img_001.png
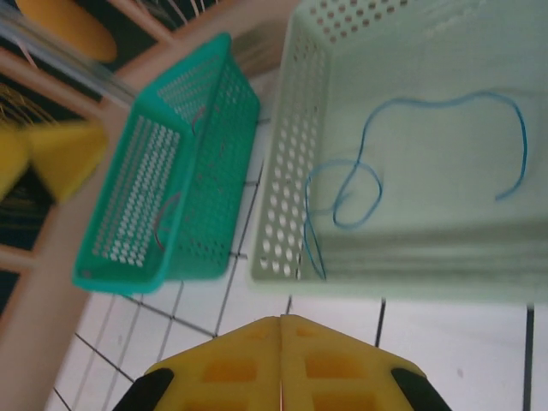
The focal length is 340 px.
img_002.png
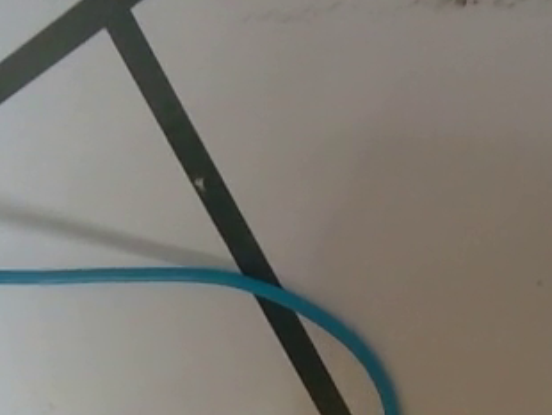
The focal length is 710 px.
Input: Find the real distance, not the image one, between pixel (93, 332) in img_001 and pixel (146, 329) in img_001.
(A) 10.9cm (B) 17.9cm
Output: B
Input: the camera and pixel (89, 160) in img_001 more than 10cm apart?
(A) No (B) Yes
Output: B
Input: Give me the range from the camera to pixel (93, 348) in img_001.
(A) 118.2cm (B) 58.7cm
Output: B
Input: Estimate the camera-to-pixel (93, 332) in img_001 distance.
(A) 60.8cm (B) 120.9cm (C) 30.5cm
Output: A
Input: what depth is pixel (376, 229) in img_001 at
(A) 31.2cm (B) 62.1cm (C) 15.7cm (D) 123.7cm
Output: A
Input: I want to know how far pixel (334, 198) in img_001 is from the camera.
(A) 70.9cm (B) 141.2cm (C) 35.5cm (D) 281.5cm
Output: C
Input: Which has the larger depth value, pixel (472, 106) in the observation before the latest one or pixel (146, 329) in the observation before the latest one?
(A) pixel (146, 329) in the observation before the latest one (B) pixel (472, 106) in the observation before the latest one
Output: A
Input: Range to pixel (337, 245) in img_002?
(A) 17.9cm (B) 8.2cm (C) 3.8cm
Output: B
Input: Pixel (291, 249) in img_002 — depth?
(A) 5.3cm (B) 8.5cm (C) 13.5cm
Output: B
